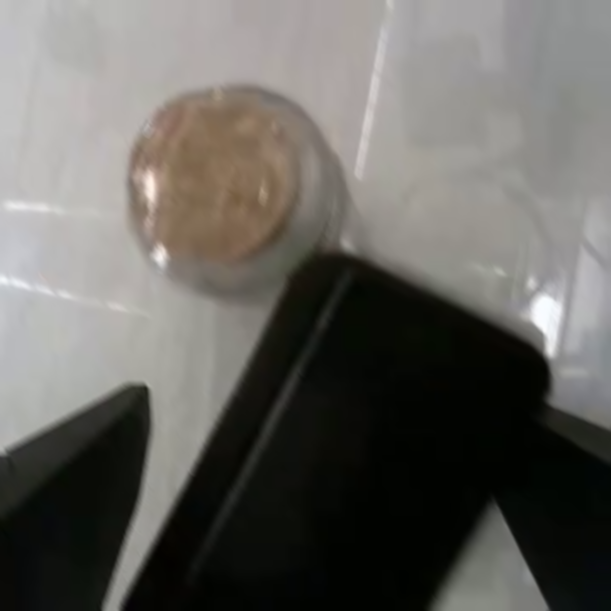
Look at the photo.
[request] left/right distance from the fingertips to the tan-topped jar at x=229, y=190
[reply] left: 1.6cm
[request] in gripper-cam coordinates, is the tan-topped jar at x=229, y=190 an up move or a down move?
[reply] up
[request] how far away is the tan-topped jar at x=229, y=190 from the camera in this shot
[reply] 8.8cm
